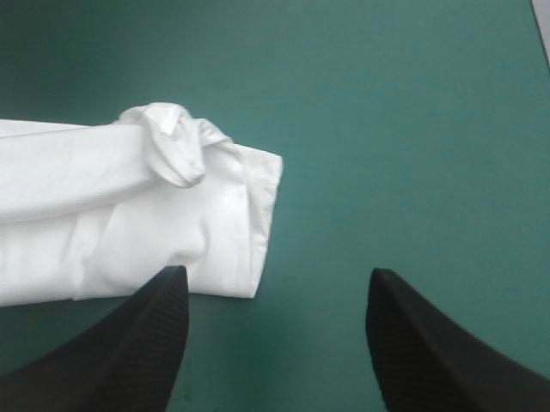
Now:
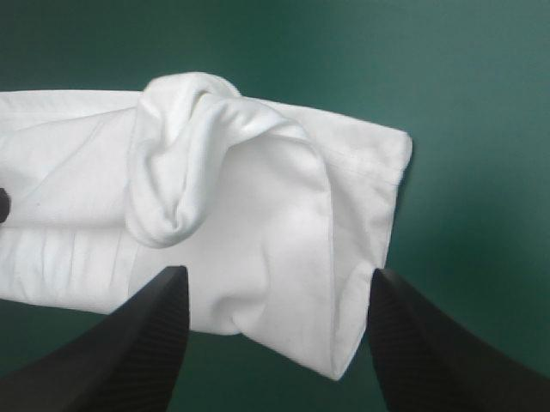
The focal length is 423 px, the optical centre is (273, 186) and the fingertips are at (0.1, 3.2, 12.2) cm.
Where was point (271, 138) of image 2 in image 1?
[216, 148]
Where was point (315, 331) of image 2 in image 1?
[239, 267]
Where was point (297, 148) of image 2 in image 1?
[229, 157]
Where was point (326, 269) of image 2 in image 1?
[245, 228]
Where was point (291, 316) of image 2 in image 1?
[222, 261]
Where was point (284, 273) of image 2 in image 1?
[216, 233]
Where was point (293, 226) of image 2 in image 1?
[222, 205]
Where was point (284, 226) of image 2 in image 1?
[217, 206]
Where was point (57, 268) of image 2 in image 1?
out of view
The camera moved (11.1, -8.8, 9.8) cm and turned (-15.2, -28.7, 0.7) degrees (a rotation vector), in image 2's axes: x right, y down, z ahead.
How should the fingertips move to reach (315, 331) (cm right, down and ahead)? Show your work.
In image 1: (239, 267)
Lens distortion: small
Corrected for the turn = (239, 267) rotated by (15.2, 28.7, -0.7) degrees = (463, 152)
Parallax in y = 152 - 331 = -179 px
Pixels from centre = 152 - 186 = -34 px
Depth = (focal length * move down - pixels from centre * move ahead) / parallax = (423 * (-8.8) - (-34) * 9.8) / (-179) = (-3722.4 - (-333.2)) / (-179) = -3389.2 / (-179) = 18.9 cm
Right of the camera = (x - centre x) * depth / focal length = (315 - 273) * 18.9 / 423 = 1.9 cm
Down from the camera = (y - centre y) * depth / focal length = (331 - 186) * 18.9 / 423 = 6.5 cm
Offset = (right, down, depth) - fingertips = (1.9, 6.5, 18.9) - (0.1, 3.2, 12.2) = (1.8, 3.3, 6.7) cm
Would the fingertips close on that exact spot? no
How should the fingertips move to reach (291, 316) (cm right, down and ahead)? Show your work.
In image 1: (222, 261)
Lens distortion: small
Corrected for the turn = (222, 261) rotated by (15.2, 28.7, -0.7) degrees = (443, 146)
Parallax in y = 146 - 316 = -170 px
Pixels from centre = 146 - 186 = -40 px
Depth = (focal length * move down - pixels from centre * move ahead) / parallax = (423 * (-8.8) - (-40) * 9.8) / (-170) = (-3722.4 - (-392)) / (-170) = -3330.4 / (-170) = 19.6 cm
Right of the camera = (x - centre x) * depth / focal length = (291 - 273) * 19.6 / 423 = 0.8 cm
Down from the camera = (y - centre y) * depth / focal length = (316 - 186) * 19.6 / 423 = 6.0 cm
Offset = (right, down, depth) - fingertips = (0.8, 6.0, 19.6) - (0.1, 3.2, 12.2) = (0.7, 2.8, 7.4) cm
Would the fingertips close on that exact spot? no
